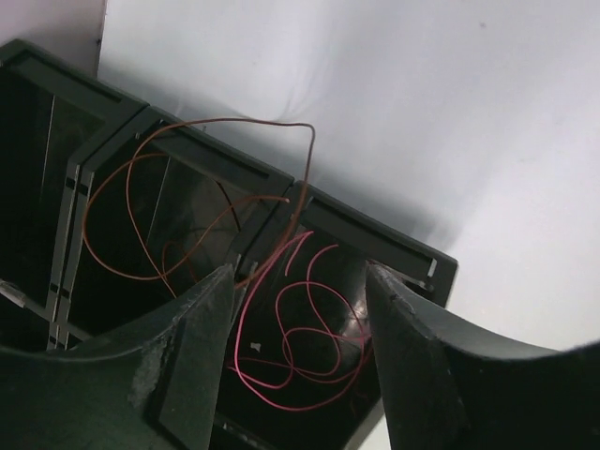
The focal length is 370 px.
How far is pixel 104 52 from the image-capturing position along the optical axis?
289 millimetres

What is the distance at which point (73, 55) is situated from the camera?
31.0 cm

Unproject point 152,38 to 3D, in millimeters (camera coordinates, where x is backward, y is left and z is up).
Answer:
(-274, 114, 143)

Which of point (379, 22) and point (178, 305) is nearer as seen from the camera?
point (178, 305)

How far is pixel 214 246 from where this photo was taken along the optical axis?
12.44 inches

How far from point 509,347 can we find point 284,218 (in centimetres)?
17.3

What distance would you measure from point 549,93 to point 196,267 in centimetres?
29.2

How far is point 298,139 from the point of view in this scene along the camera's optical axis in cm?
26.6

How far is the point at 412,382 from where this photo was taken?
0.088 m

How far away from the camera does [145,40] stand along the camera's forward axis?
0.276 meters

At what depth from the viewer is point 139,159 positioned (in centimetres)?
26.5

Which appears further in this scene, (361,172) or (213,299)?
(361,172)

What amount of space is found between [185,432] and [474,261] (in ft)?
0.746

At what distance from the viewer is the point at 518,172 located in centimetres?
23.1

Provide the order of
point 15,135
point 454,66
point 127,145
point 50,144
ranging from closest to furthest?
1. point 454,66
2. point 127,145
3. point 15,135
4. point 50,144

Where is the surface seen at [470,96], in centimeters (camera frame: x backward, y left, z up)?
(-22.5, -10.3, 8.1)

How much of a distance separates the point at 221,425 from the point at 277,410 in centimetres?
4.3

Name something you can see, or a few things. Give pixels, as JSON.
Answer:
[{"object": "pink-red cable", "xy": [299, 406]}]
